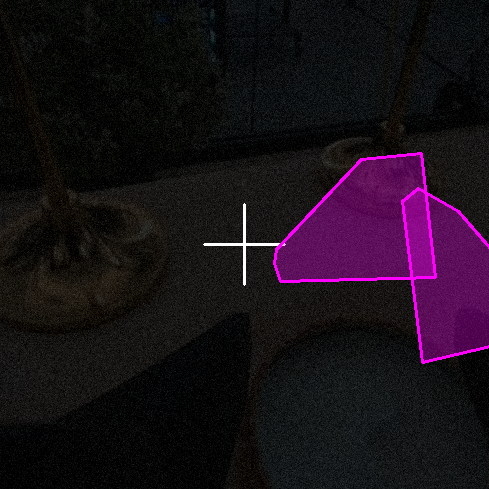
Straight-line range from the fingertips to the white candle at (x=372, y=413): 0.9 inches.
